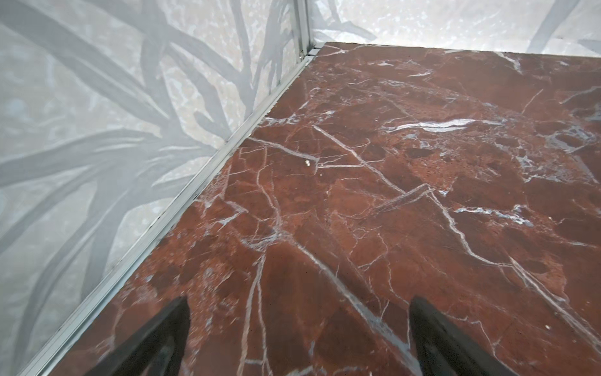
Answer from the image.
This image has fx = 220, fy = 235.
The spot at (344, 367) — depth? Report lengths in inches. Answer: approximately 5.7in
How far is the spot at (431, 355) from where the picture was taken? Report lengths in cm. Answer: approximately 8.2cm
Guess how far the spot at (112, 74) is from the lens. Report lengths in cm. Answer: approximately 22.4cm
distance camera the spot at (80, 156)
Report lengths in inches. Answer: approximately 8.6in
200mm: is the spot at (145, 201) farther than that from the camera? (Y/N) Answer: Y
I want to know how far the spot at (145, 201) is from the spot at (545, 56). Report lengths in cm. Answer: approximately 57.8cm
